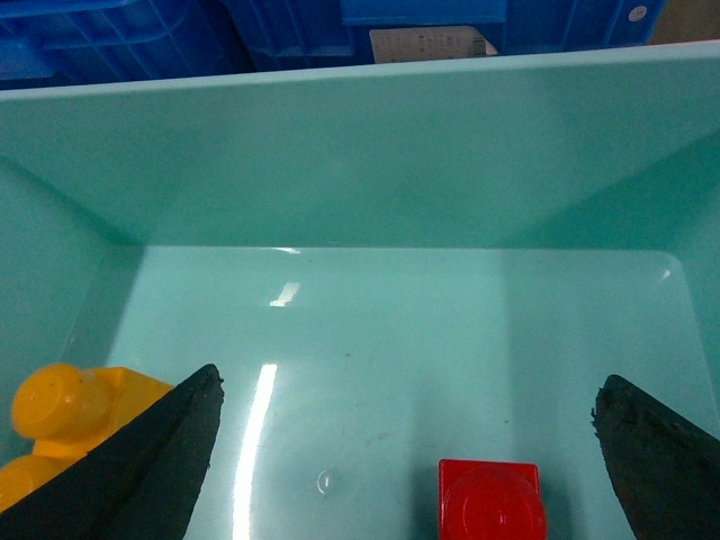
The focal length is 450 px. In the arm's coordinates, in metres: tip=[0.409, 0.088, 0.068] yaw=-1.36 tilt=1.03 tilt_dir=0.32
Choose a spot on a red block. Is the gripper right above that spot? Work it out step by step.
Red block: pixel (492, 497)
Going straight down, the gripper lands at: (430, 445)
Error right in the picture ≈ 0.019 m
Error up in the picture ≈ -0.021 m
Picture right, in the arm's axes = (cos(yaw), sin(yaw)) = (cos(-1.36), sin(-1.36)) = (0.209, -0.978)
Picture up, in the arm's axes = (-sin(yaw), cos(yaw)) = (0.978, 0.209)
Move = error right × picture right + error up × picture up = 0.019 × (0.209, -0.978) + (-0.021) × (0.978, 0.209) = (-0.017, -0.023) m
Goal = tip + move = (0.409, 0.088) + (-0.017, -0.023) = (0.392, 0.065) m
Length of the move = √((-0.017)² + (-0.023)²) = 0.029 m
Lined up (within 0.02 m)? 0.029 ≥ 0.02, so no
